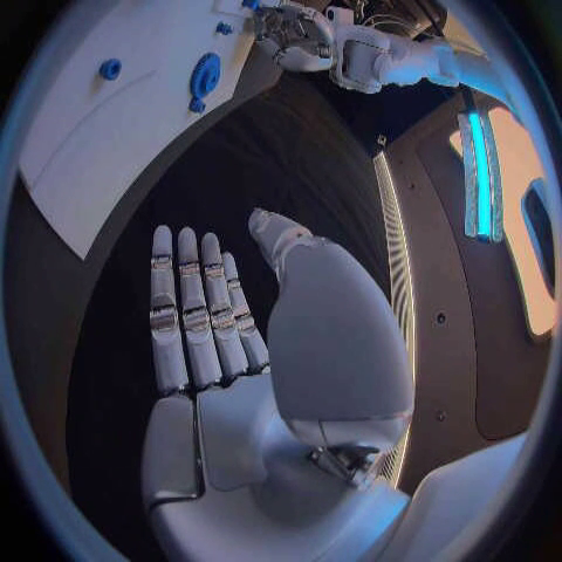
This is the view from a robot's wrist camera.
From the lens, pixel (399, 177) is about 1.58 m away.
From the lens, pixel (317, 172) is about 1.09 m away.
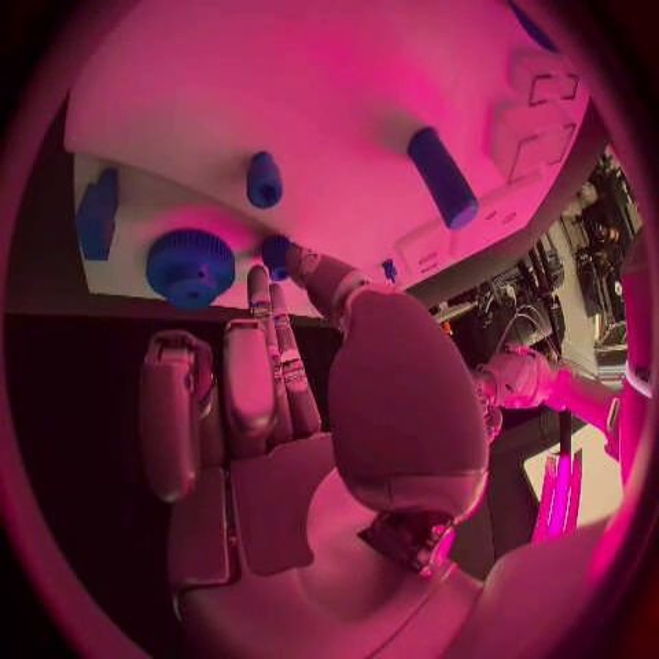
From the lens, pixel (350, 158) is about 0.07 m away.
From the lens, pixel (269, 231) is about 0.10 m away.
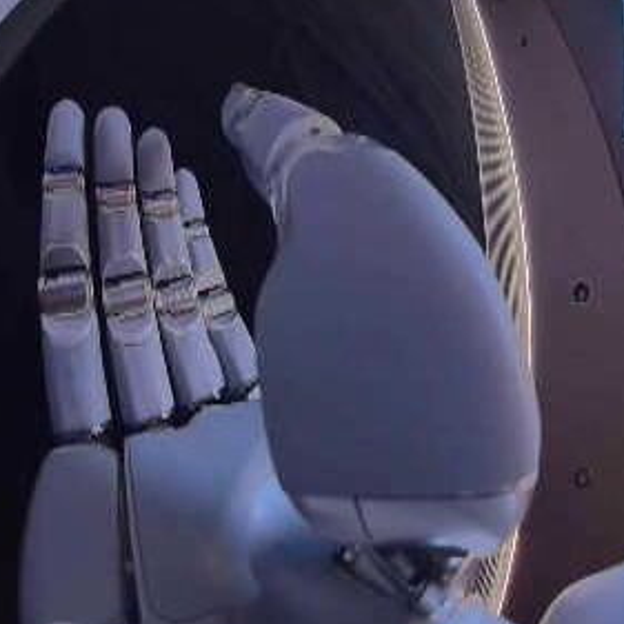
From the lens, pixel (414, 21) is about 1.30 m away.
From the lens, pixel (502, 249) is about 1.39 m away.
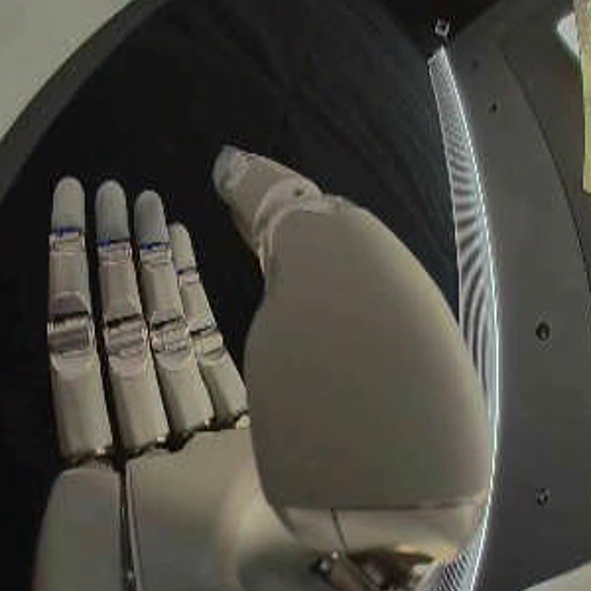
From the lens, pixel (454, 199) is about 1.61 m away.
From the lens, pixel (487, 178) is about 1.47 m away.
